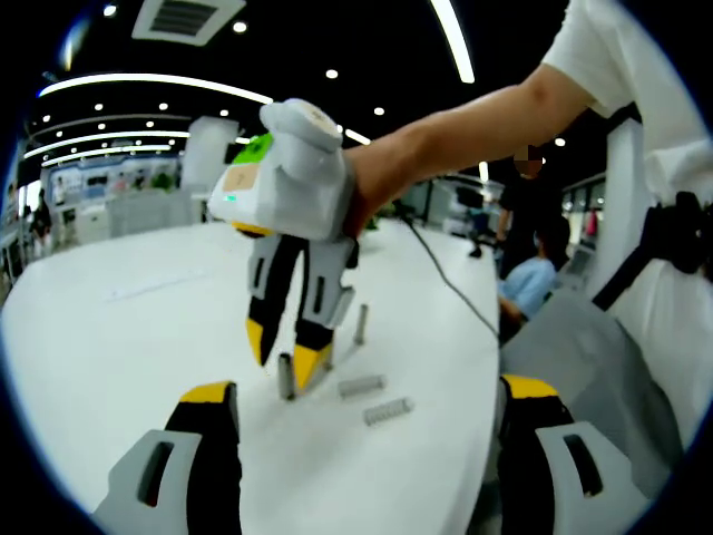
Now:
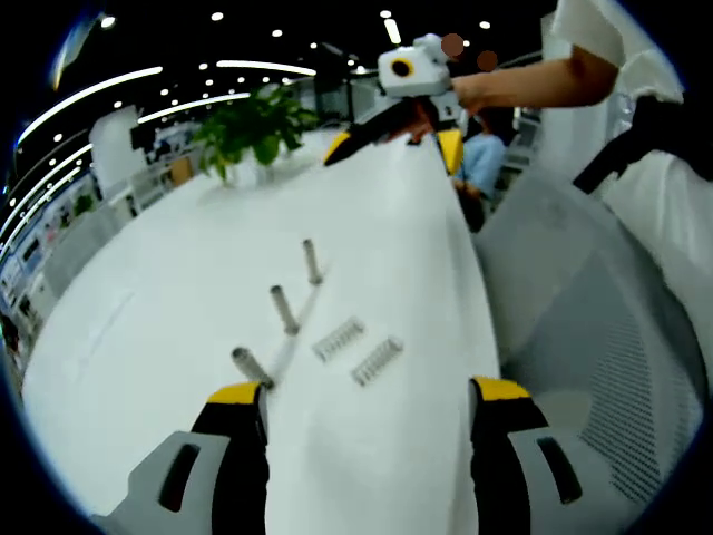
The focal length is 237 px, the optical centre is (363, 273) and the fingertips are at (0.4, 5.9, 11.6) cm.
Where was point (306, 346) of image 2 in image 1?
[334, 381]
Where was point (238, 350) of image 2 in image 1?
[285, 355]
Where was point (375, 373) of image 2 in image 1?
[382, 420]
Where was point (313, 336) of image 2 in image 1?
[342, 376]
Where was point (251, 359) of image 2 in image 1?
[291, 367]
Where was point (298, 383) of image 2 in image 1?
[316, 405]
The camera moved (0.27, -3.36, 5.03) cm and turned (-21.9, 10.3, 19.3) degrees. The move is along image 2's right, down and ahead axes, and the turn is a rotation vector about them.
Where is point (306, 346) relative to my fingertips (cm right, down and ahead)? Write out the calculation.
Match in image 1: (334, 381)
Lens distortion: too large to triangulate
Depth ≈ 21.6 cm
Right of the camera ≈ -5.5 cm
Down from the camera ≈ 7.0 cm
Offset = (right, down, depth) - fingertips = (-5.5, 7.0, 21.6) - (0.4, 5.9, 11.6) = (-5.9, 1.1, 10.0) cm
Between the fingers? no
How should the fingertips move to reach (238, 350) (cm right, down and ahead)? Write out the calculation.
Match in image 1: (285, 355)
Lens distortion: large, but it has little effect on this depth
With the camera's turn undone = (285, 355) rotated by (21.9, -10.3, -19.3) degrees = (260, 293)
Disparity in y = 293 - 350 = -57 px
Pixels from centre = 293 - 273 = 20 px
Depth = (focal length × move down - pixels from centre × move ahead) / disparity = (237 × (-3.36) - 20 × 5.03) / (-57) = (-796.32 - 100.6) / (-57) = -896.92 / (-57) = 15.7 cm
Right of the camera ≈ -9.6 cm
Down from the camera ≈ 5.9 cm
Offset = (right, down, depth) - fingertips = (-9.6, 5.9, 15.7) - (0.4, 5.9, 11.6) = (-10.0, 0.0, 4.1) cm
Between the fingers? no
